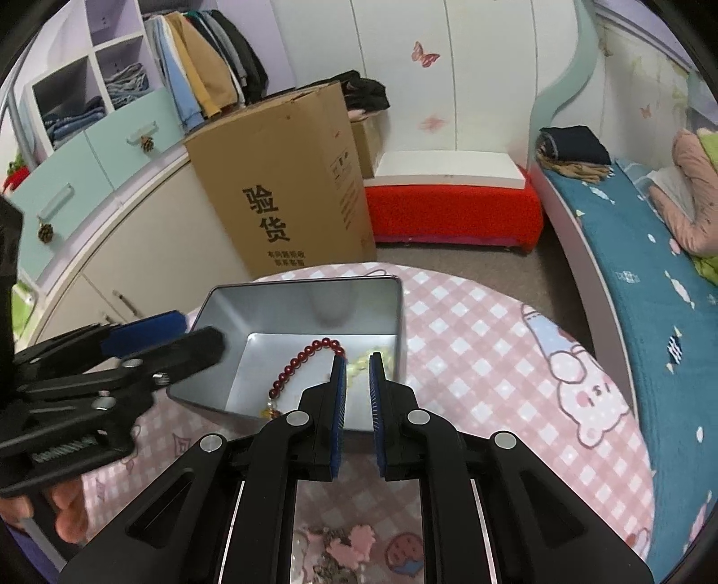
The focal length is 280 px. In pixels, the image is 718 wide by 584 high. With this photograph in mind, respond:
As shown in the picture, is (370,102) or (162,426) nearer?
(162,426)

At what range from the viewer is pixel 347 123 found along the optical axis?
0.81 m

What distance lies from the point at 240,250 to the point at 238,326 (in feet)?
2.92

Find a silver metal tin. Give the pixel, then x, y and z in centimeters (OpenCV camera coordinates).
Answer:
[310, 306], at (-3.2, 0.5, 20.1)

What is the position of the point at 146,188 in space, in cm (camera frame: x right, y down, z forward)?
(-61.6, -32.9, 60.7)

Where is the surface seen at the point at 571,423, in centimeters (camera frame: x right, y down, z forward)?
(15.5, 8.9, 13.6)

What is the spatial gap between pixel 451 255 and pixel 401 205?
1.151 ft

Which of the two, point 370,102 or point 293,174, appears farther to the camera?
point 370,102

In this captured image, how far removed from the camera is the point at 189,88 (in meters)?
0.63

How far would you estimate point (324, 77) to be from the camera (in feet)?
3.31

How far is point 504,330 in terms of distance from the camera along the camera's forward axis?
0.20 m

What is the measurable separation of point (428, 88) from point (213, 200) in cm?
104.6

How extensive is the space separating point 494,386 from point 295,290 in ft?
0.52

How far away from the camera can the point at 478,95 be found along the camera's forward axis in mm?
924

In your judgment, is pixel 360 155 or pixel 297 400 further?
pixel 360 155

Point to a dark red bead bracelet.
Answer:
(310, 357)

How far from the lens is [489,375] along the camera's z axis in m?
0.18

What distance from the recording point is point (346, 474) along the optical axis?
0.16 m

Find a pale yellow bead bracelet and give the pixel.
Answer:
(361, 362)

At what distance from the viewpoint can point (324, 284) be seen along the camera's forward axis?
0.589 feet
